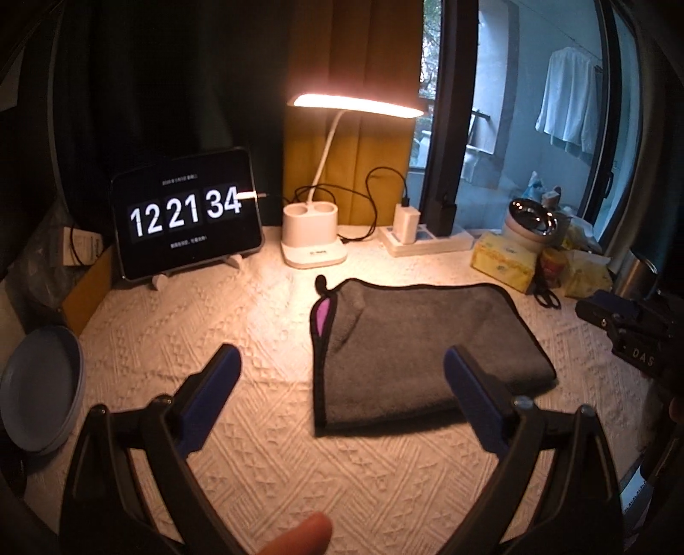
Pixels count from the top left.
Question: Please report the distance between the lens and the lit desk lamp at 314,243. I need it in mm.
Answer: 441

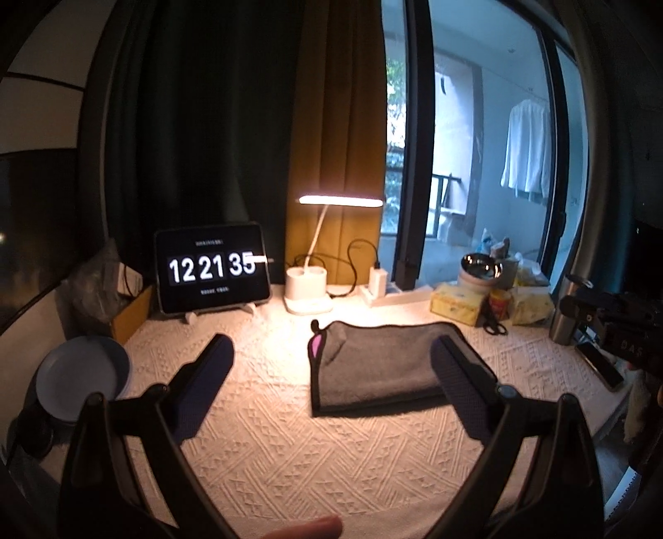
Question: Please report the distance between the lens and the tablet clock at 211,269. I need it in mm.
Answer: 502

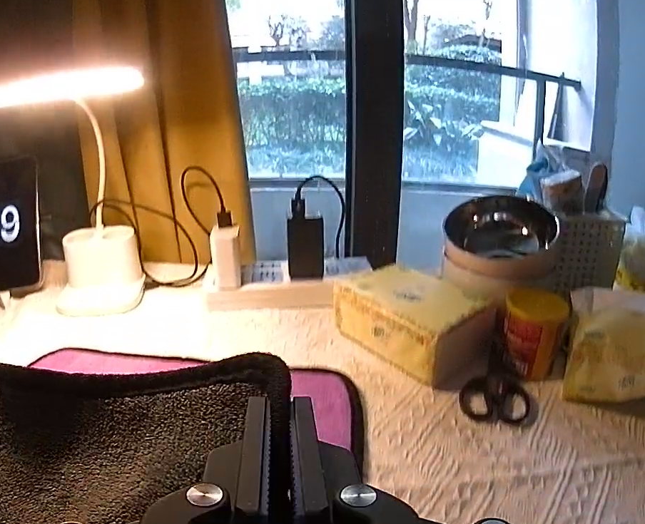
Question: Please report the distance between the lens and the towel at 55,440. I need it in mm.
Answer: 136

